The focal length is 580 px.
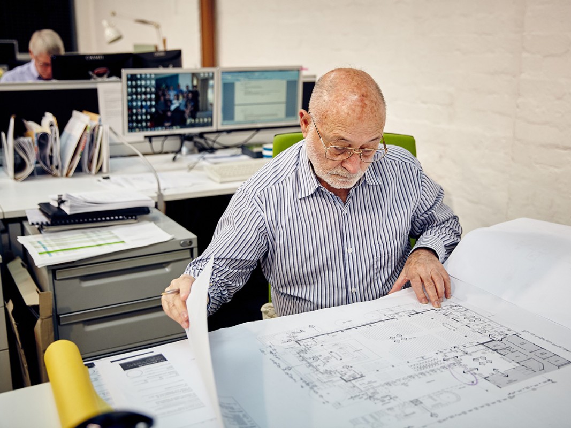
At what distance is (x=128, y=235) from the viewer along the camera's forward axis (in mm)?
1956

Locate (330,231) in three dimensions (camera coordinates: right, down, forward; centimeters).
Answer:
(11, 4, 144)

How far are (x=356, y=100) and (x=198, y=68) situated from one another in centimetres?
166

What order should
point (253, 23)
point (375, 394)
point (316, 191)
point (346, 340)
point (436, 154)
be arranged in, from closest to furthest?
point (375, 394) < point (346, 340) < point (316, 191) < point (436, 154) < point (253, 23)

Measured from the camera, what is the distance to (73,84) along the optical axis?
2760mm

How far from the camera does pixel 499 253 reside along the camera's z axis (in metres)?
1.28

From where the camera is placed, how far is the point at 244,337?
1.05 m

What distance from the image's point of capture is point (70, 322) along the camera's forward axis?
1859 mm

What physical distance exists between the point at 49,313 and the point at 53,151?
3.48ft

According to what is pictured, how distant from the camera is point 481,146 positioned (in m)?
2.47

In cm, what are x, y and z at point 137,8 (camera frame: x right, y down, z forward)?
(-156, -216, 615)

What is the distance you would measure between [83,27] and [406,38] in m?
5.79

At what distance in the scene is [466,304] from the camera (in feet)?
3.92

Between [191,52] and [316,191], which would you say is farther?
[191,52]

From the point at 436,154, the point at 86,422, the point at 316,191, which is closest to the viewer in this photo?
the point at 86,422

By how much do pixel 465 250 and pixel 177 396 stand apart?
0.76m

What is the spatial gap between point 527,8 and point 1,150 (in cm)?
235

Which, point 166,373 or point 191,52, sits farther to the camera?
point 191,52

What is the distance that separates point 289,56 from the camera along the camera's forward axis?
4040 millimetres

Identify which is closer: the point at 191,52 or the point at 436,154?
the point at 436,154

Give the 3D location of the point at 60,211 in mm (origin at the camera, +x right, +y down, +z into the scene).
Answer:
(-746, -10, 1949)

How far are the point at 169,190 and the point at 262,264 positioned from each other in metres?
1.00

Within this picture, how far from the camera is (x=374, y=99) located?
1.28 metres
